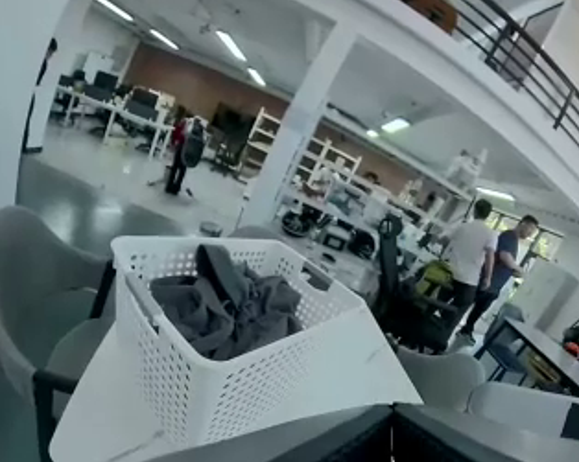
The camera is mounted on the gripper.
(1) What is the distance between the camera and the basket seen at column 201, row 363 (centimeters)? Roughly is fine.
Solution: Approximately 25 centimeters.
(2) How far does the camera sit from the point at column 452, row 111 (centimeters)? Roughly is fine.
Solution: Around 275 centimeters.
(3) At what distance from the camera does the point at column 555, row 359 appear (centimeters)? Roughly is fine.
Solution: It's about 123 centimeters away.
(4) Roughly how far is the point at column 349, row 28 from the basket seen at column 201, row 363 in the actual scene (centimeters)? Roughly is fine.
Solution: It comes to 295 centimeters.
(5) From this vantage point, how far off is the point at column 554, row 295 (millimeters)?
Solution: The depth is 3120 millimeters.
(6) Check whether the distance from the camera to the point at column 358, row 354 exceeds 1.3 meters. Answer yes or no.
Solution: No
